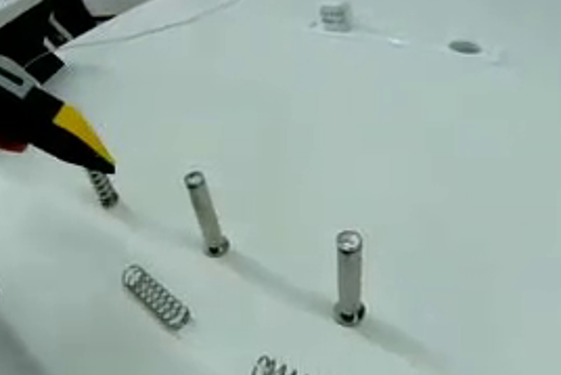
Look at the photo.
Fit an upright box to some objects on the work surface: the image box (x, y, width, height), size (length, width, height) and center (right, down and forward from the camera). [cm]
metal cylindrical pin: [335, 230, 31, 97], [1.2, 1.0, 5.8], [3.4, 4.8, 21.0] cm

